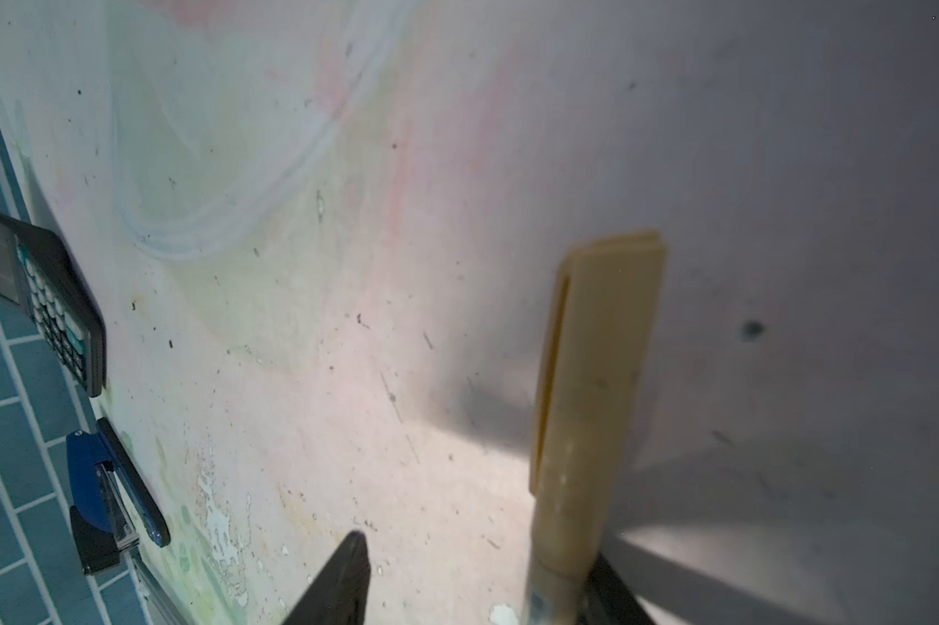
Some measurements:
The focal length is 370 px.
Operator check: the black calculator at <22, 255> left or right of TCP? Left.
